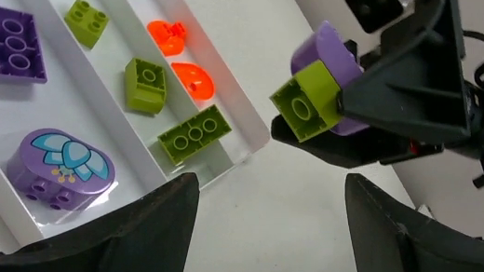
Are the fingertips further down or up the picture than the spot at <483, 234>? Up.
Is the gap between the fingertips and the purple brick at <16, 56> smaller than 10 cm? Nope.
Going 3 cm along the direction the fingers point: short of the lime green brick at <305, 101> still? Yep.
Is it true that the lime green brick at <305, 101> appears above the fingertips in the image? Yep.
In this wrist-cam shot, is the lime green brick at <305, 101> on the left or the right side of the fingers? Right.
